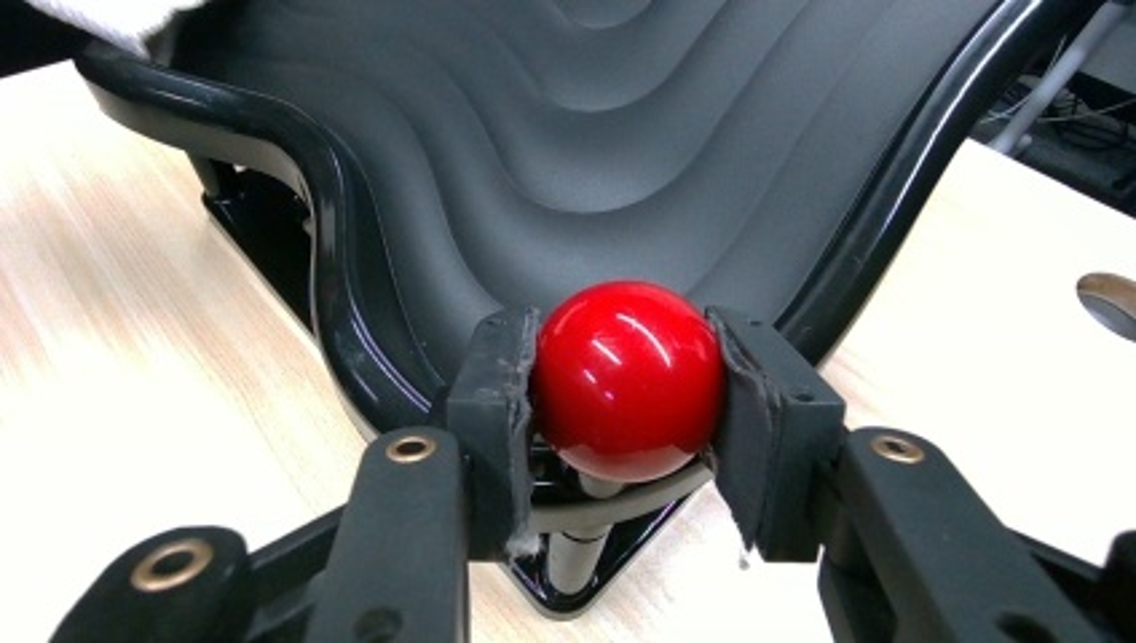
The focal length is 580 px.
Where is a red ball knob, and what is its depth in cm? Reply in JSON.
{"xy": [628, 379], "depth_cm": 8.5}
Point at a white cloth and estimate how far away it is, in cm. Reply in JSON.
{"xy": [127, 33], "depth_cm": 19.3}
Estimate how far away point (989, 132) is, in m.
1.501
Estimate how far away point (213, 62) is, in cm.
21.1
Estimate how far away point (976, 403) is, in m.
0.262
